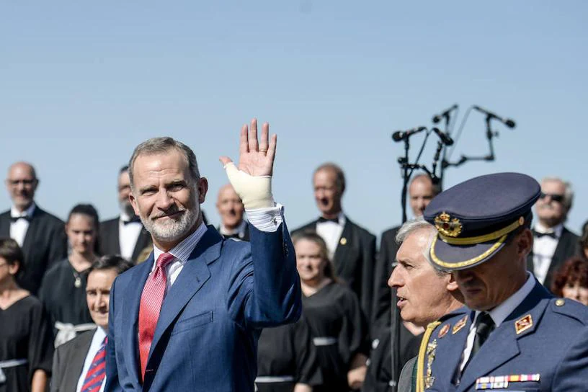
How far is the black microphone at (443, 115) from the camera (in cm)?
1300.8
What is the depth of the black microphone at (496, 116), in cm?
1439.8
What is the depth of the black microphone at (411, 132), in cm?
1227.3
